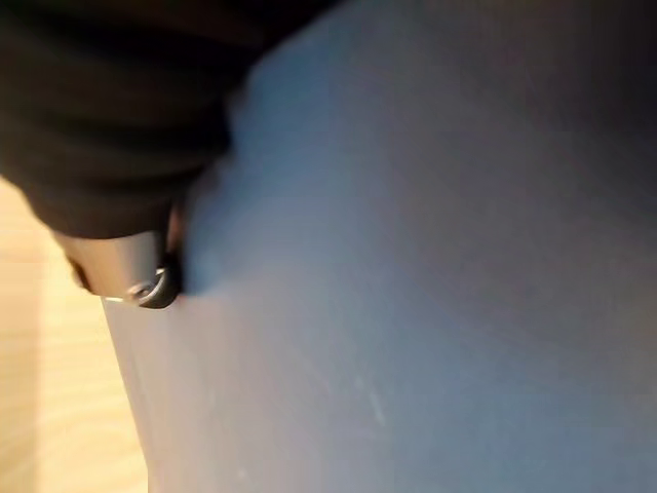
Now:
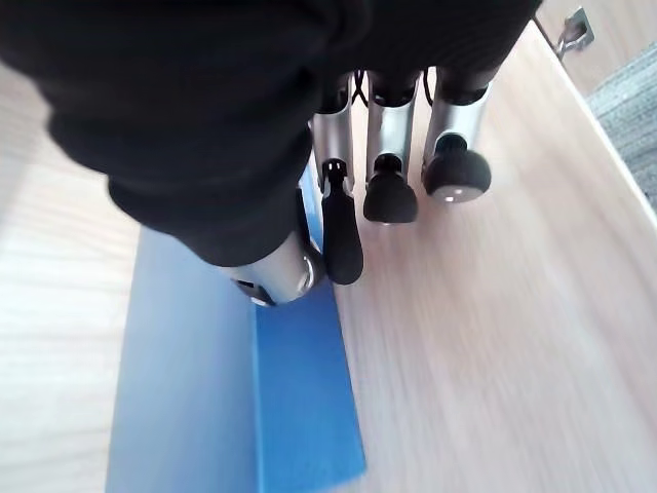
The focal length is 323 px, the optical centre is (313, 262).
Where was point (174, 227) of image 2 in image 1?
on the gripper
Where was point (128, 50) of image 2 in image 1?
on the gripper
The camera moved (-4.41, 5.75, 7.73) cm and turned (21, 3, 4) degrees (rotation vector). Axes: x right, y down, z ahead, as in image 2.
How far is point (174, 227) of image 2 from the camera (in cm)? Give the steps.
Match in image 1: it moves with the camera, so can't triangulate
Estimated depth ≈ 7.0 cm
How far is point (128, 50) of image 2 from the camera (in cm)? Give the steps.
Match in image 1: it moves with the camera, so can't triangulate
Estimated depth ≈ 4.3 cm
